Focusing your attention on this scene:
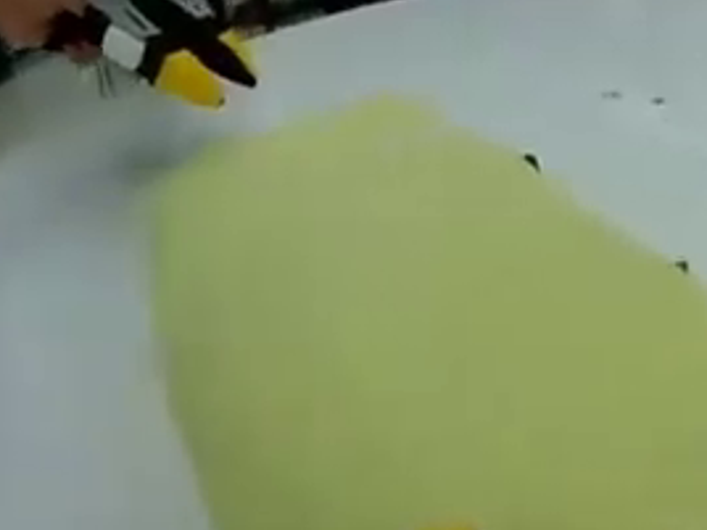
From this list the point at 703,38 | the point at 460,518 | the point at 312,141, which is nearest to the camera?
the point at 460,518

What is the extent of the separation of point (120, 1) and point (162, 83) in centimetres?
7.8

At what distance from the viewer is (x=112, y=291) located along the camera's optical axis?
0.31 m

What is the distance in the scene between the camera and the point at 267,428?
0.21m

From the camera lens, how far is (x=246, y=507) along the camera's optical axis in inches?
7.23

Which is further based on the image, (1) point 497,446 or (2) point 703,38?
(2) point 703,38

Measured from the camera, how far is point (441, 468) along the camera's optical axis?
169 millimetres

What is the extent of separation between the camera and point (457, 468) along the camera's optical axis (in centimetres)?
16.8

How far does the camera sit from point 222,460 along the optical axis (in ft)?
0.67

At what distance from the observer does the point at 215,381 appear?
0.23 meters

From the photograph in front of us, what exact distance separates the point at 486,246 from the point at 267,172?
0.541 ft

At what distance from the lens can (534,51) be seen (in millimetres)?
477

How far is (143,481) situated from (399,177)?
212 millimetres

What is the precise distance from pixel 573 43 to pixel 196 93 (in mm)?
358

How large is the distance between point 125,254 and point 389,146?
0.18 m

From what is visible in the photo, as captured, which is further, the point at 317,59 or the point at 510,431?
the point at 317,59

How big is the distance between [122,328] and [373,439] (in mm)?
165

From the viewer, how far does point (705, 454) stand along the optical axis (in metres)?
0.15

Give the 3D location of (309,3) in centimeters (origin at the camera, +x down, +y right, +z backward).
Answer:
(-195.3, -46.1, -397.2)

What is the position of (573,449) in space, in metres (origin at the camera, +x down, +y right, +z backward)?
(0.060, 0.067, -0.161)

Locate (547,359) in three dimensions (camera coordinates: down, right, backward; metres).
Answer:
(0.035, 0.070, -0.194)

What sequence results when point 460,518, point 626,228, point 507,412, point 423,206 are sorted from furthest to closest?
point 423,206 > point 626,228 > point 507,412 > point 460,518

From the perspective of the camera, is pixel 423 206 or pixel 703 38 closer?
pixel 423 206
